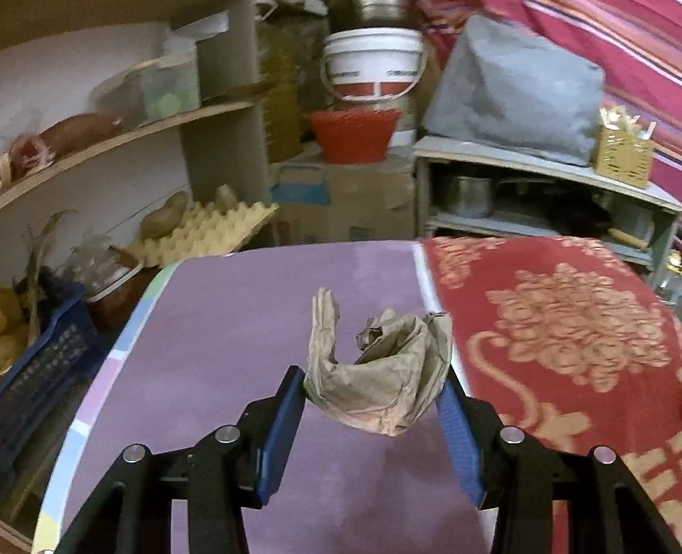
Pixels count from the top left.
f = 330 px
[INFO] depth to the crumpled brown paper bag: 0.103 m.
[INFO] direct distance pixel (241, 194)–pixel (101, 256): 0.401 m.
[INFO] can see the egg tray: 1.
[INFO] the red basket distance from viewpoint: 0.706 m.
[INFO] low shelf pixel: (543, 162)
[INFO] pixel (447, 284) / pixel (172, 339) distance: 0.313 m.
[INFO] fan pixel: Not in this picture.
